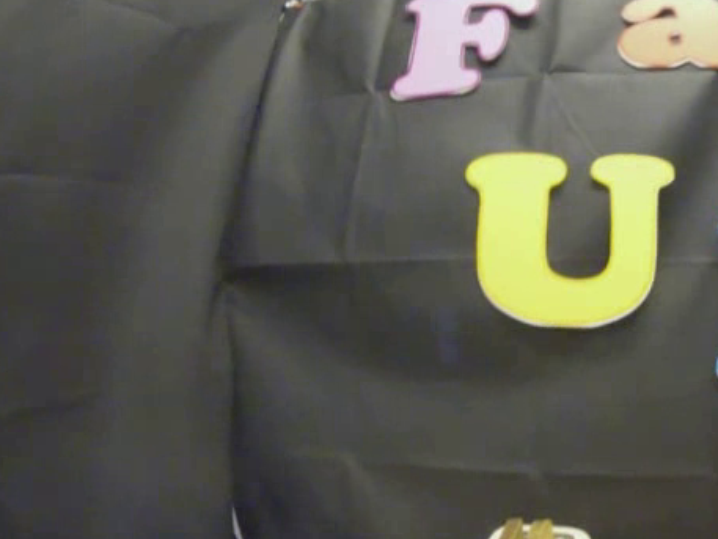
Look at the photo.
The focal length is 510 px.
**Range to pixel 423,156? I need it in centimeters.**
91.9

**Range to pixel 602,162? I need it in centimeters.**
76.6

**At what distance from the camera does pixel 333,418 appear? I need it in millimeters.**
912

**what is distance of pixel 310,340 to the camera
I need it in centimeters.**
95.4

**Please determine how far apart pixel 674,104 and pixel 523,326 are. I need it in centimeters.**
53.2

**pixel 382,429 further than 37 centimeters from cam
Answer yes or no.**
Yes

